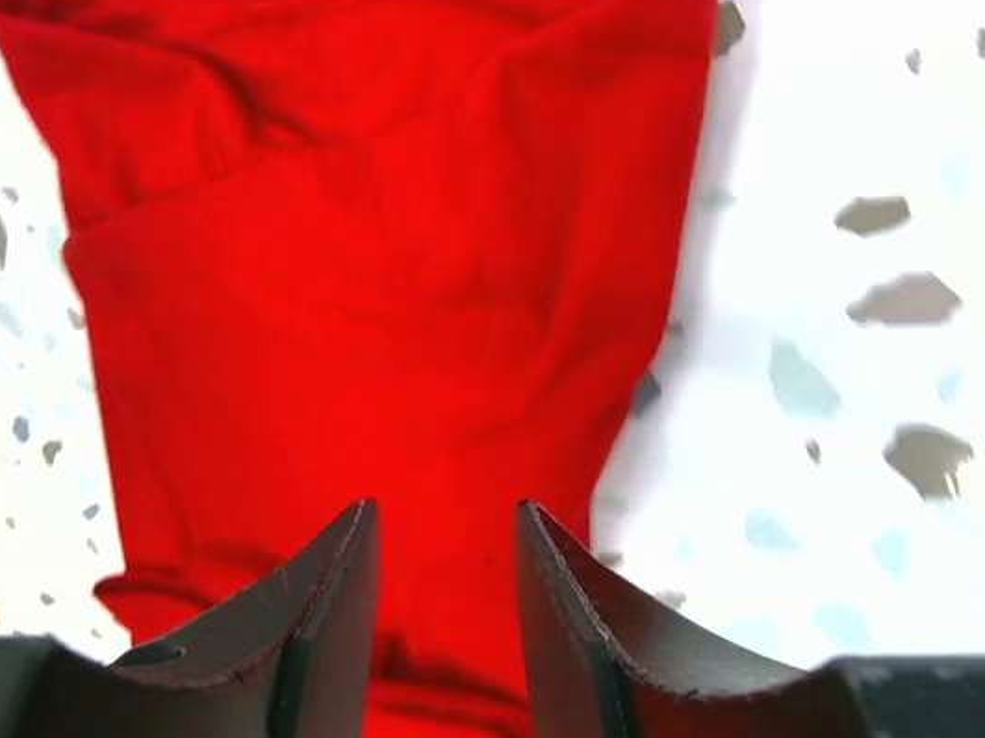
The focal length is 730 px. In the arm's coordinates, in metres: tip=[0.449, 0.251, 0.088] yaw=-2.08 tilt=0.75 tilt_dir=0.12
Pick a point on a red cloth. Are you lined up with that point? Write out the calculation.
Red cloth: at (375, 204)
Spot straight below the gripper: (547, 444)
Offset right in the picture ≈ -0.056 m
Offset up in the picture ≈ 0.061 m
Picture right, in the arm's axes = (cos(yaw), sin(yaw)) = (cos(-2.08), sin(-2.08)) = (-0.487, -0.873)
Picture up, in the arm's axes = (-sin(yaw), cos(yaw)) = (0.873, -0.487)
Move = offset right × picture right + offset up × picture up = -0.056 × (-0.487, -0.873) + 0.061 × (0.873, -0.487) = (0.081, 0.019) m
Goal = tip + move = (0.449, 0.251) + (0.081, 0.019) = (0.530, 0.270) m
Length of the move = √(0.081² + 0.019²) = 0.083 m
Lined up (within 0.02 m)? 0.083 ≥ 0.02, so no
